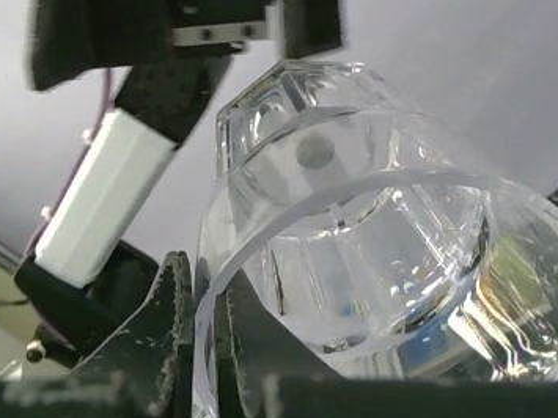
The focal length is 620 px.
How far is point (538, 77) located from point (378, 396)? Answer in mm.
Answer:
807 mm
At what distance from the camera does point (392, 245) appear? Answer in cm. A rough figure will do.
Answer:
17 cm
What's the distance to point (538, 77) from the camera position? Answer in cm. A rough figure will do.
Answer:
76 cm
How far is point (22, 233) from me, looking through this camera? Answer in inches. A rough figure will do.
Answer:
34 in
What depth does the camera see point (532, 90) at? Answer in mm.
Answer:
770 mm
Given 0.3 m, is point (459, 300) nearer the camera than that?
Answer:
Yes
